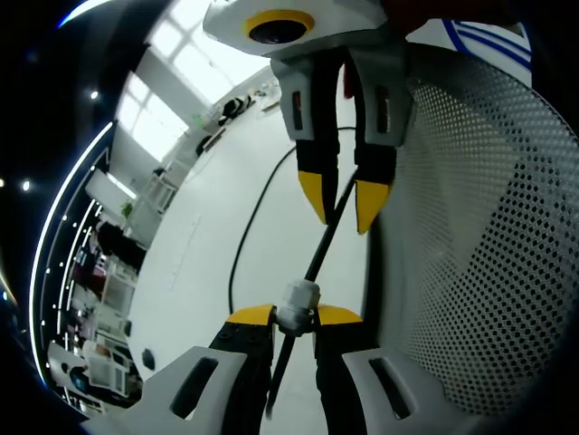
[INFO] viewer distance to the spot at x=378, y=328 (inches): 8
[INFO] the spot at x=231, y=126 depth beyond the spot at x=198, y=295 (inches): 31
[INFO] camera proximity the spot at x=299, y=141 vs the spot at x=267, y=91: spot at x=299, y=141
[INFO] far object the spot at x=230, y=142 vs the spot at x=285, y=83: spot at x=230, y=142
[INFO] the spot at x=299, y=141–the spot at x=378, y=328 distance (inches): 9
